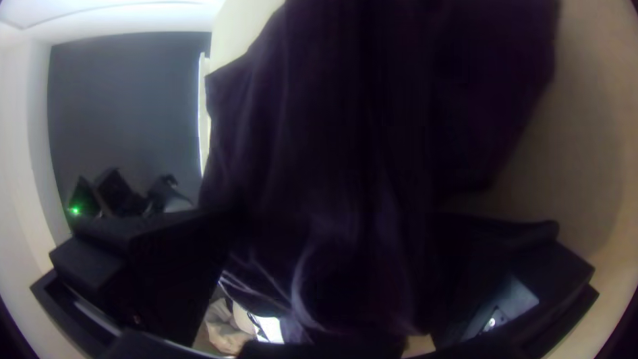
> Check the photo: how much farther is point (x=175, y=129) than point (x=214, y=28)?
Approx. 92.2 centimeters
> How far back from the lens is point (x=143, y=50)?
Approx. 103.7 centimeters
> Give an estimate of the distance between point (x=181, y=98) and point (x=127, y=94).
Approx. 42.0 centimeters
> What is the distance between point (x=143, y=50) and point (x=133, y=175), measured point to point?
Approx. 85.6 centimeters
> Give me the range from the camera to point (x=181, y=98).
Approx. 129.4 centimeters
